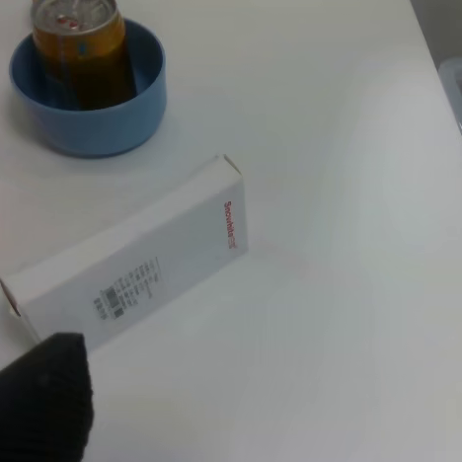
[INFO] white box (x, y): (131, 266)
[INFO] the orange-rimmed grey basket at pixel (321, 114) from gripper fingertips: not in this picture
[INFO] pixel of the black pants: not in the image
